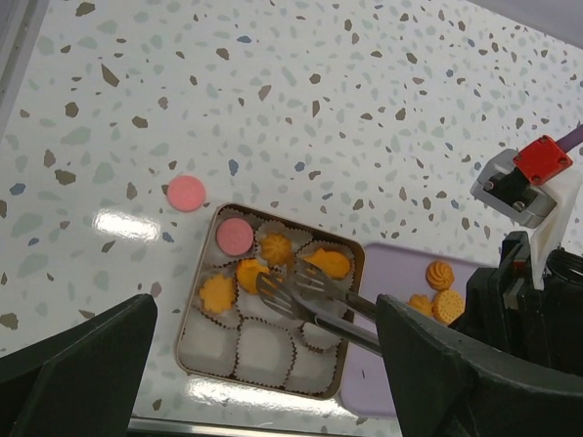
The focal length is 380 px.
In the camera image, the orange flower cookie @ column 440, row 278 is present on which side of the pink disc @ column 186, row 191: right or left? Right.
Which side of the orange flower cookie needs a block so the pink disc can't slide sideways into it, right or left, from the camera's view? Left.
